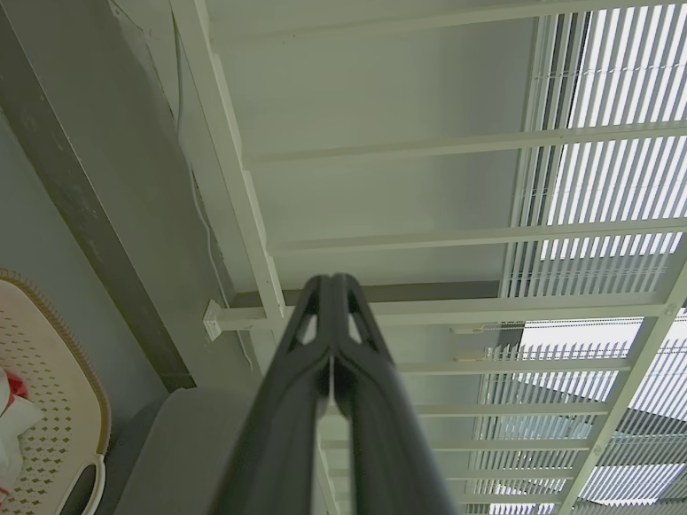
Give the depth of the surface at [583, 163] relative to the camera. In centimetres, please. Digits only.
87.8
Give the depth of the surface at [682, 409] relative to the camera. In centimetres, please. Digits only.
139.0
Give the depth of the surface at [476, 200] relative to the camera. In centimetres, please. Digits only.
108.4
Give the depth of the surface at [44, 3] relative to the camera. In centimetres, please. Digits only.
53.7
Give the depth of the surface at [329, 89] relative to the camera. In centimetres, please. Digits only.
91.4
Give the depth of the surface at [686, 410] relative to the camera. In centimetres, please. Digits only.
138.9
